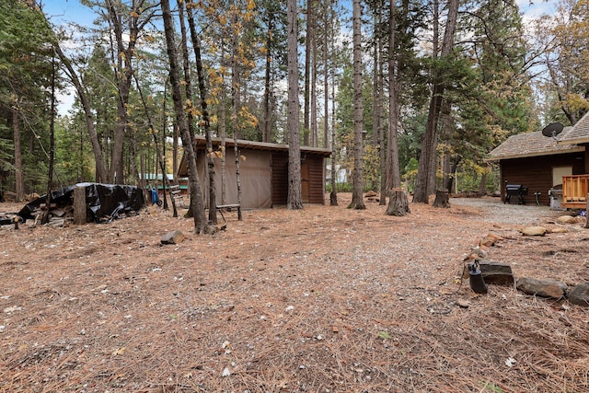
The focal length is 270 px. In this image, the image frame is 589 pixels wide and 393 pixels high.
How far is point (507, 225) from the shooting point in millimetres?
6133

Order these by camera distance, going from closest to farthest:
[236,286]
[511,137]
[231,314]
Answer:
[231,314] < [236,286] < [511,137]

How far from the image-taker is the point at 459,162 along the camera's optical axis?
16.5 m

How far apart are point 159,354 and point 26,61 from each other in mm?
12693

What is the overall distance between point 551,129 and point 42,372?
1335 centimetres

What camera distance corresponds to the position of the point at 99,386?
1.51 metres

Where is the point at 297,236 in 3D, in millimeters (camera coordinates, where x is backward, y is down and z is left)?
(-5082, 766, -61)

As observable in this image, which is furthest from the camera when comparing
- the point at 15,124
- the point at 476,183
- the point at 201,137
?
the point at 476,183

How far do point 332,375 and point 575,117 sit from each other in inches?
921

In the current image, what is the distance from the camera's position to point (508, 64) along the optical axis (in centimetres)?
1037

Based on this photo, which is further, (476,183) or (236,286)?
(476,183)

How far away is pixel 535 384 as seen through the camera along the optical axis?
1372 mm

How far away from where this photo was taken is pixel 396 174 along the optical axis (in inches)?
393

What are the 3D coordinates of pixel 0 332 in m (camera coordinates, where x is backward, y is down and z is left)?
(-2.07, 1.05, 2.27)

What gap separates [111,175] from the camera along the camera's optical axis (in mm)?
12102

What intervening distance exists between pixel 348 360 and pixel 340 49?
18965mm

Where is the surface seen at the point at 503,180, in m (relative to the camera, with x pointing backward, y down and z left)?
(-14.75, -0.86, -11.50)

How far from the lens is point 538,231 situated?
14.4ft

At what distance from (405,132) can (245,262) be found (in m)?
23.7

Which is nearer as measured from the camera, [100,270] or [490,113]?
[100,270]

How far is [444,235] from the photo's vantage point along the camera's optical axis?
4.75 metres

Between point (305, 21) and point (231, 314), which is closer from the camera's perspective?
point (231, 314)

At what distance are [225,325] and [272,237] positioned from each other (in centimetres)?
307
